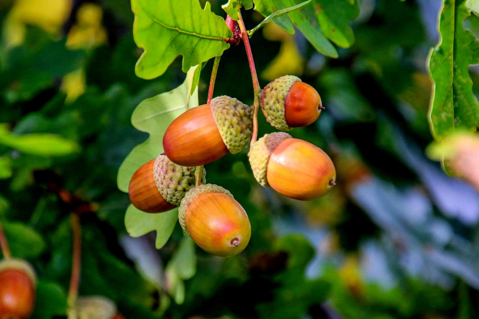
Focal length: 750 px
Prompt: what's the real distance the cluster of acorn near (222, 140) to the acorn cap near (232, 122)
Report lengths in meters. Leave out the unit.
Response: 0.007

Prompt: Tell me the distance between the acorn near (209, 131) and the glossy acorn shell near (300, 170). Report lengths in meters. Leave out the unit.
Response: 0.030

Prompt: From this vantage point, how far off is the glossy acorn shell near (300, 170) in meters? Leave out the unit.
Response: 0.218

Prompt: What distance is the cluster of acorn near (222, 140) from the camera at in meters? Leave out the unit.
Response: 0.229

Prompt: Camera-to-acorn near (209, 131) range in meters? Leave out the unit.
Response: 0.226

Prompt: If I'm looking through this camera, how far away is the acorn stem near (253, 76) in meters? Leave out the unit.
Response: 0.228

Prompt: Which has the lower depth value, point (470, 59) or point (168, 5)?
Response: point (168, 5)

